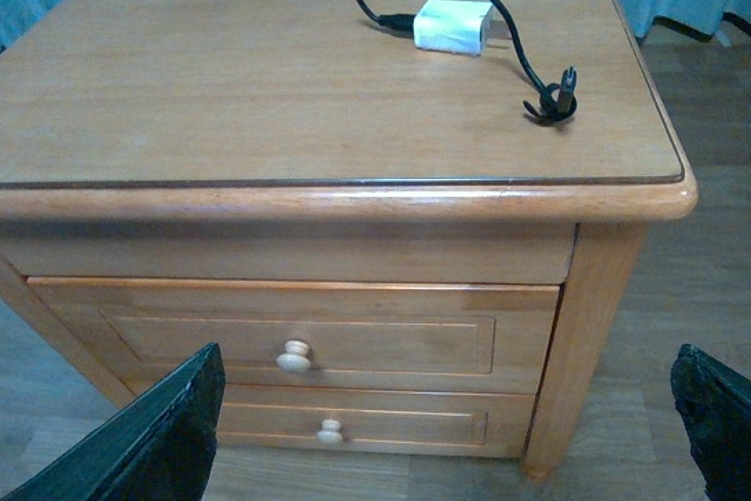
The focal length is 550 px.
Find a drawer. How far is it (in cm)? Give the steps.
Location: (436, 337)
Opposite edges: (68, 326), (547, 340)
Size in the image = √((547 - 68)² + (340 - 326)²) = 479 px
Real size ≈ 36.4 cm
Depth = focal length × real size / size in the image = 550 × 36.4 / 479 = 41.8 cm
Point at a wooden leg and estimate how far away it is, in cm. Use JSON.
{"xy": [607, 248], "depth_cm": 30.8}
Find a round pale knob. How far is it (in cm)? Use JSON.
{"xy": [292, 362], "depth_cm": 39.8}
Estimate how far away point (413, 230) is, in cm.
31.1
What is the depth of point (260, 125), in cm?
32.8
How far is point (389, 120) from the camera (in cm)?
31.9
